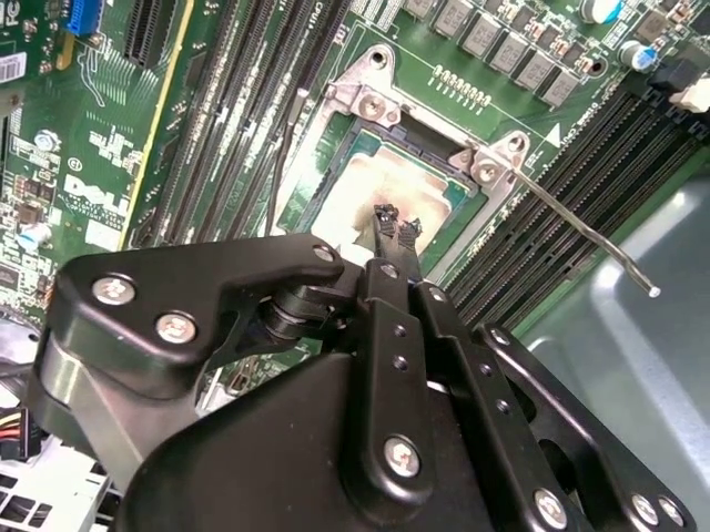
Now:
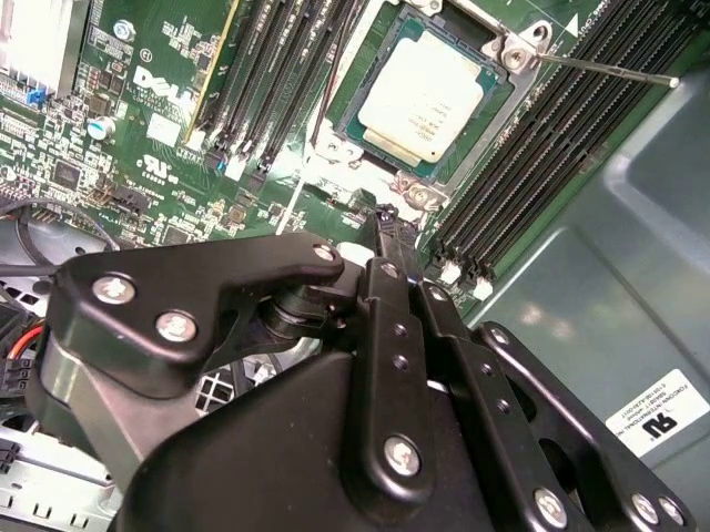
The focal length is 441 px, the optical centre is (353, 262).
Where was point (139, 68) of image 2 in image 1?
[69, 176]
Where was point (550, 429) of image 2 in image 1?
on the gripper
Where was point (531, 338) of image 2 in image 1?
hidden
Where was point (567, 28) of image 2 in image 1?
[547, 138]
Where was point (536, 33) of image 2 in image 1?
[512, 142]
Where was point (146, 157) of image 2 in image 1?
hidden
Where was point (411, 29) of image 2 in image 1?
[365, 143]
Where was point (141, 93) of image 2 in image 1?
[74, 201]
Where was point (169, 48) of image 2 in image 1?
[99, 157]
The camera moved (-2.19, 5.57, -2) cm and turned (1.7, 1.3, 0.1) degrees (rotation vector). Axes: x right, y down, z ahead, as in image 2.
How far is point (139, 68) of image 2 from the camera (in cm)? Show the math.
In image 1: (69, 176)
Lens distortion: small
Corrected for the turn = (69, 176) rotated by (-1.7, -1.3, -0.1) degrees = (56, 189)
Shift in y = 189 - 68 = 121 px
Pixels from centre = 189 - 262 = -73 px
Depth = (focal length × move down - pixels from centre × move ahead) / shift = (441 × 5.57 - (-73) × (-2)) / 121 = (2456.37 - 146) / 121 = 2310.37 / 121 = 19.1 cm
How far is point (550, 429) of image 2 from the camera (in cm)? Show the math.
In image 1: it moves with the camera, so can't triangulate
Estimated depth ≈ 10.5 cm
